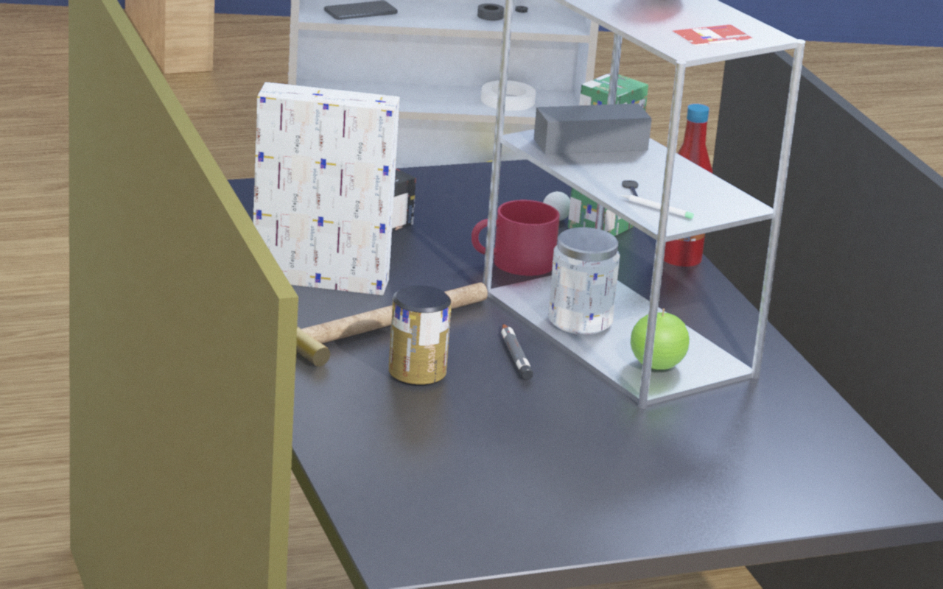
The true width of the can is 7 cm.
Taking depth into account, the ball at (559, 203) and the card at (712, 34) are 64 cm apart.
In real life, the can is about 13 cm long.
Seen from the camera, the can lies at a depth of 306 cm.
